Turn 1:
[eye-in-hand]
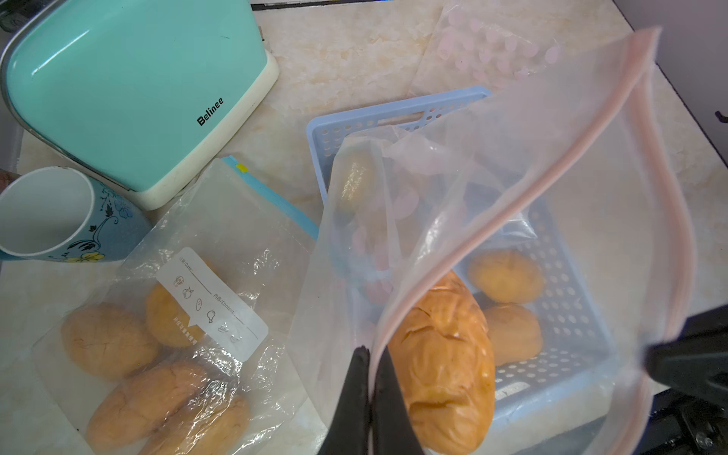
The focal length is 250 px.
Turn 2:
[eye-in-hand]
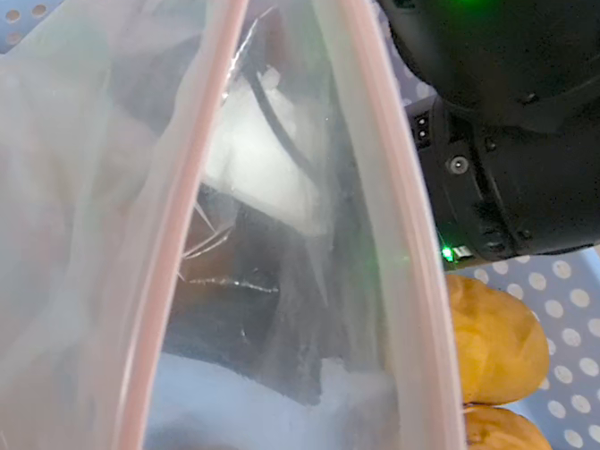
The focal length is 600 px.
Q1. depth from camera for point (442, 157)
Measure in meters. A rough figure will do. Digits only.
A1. 0.21

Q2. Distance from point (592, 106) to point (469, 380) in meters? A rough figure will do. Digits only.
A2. 0.18

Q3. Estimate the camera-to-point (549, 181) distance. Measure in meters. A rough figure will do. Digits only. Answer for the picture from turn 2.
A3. 0.19

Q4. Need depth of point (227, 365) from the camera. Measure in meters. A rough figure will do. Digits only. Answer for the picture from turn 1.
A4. 0.26

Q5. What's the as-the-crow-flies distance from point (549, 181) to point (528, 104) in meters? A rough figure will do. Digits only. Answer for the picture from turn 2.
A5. 0.03

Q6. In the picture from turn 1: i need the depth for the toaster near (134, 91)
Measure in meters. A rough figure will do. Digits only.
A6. 0.24

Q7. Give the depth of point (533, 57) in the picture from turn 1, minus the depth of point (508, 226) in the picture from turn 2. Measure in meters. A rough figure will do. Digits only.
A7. 0.27

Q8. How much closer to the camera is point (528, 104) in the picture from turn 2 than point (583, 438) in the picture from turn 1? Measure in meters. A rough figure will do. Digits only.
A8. 0.14

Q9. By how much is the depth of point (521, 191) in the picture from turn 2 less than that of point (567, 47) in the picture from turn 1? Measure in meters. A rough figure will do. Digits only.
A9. 0.31

